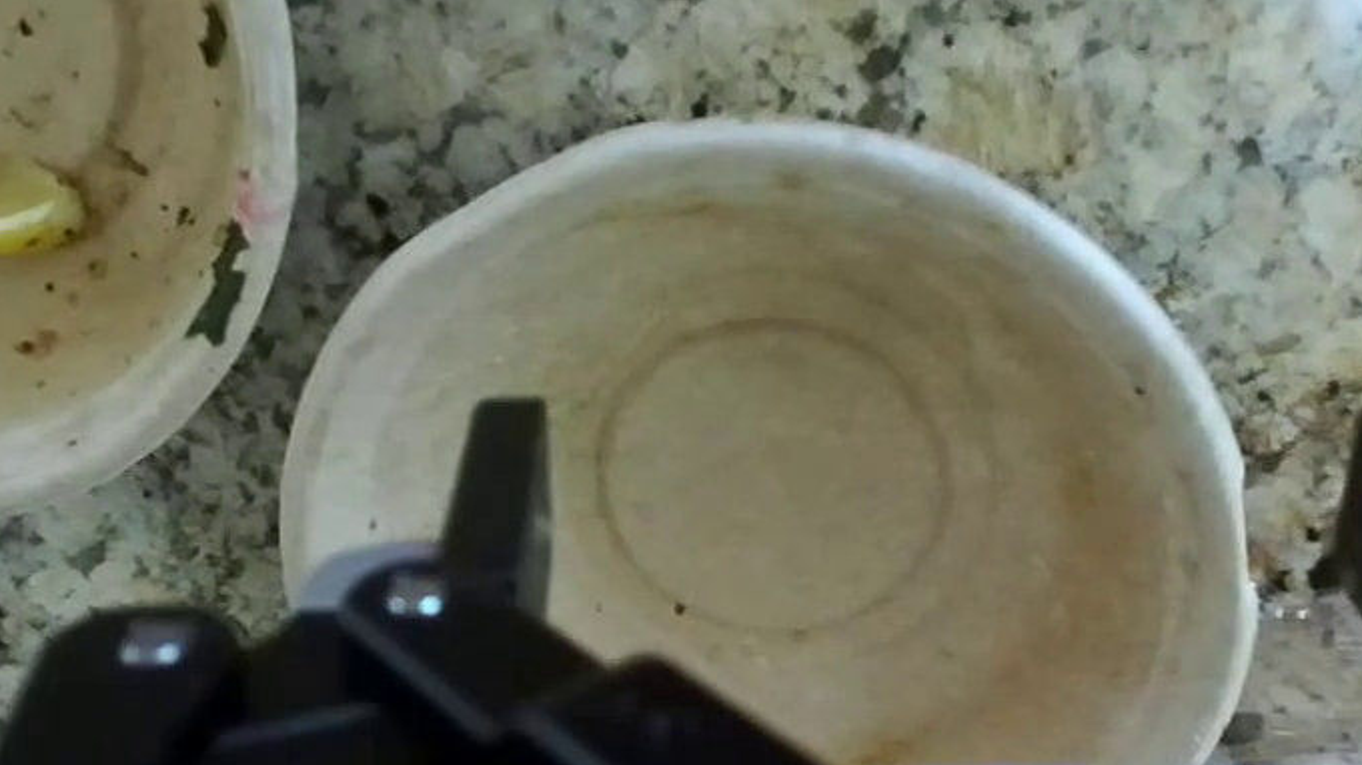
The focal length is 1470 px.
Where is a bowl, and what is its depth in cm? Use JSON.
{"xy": [896, 451], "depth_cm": 35.9}
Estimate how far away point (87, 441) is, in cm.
33.1
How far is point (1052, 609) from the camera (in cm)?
36.1
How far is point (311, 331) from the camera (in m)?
0.378
